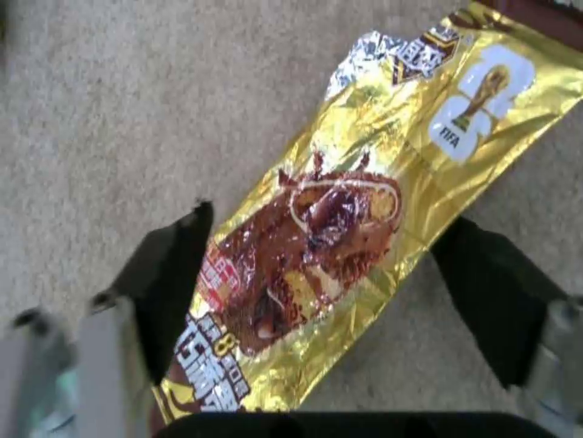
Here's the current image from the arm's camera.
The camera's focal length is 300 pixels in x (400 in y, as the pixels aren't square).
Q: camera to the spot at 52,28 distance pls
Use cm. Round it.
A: 20 cm
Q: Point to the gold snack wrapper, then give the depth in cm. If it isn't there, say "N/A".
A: 364,219, 12 cm
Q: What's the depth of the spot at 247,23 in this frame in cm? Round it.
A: 15 cm
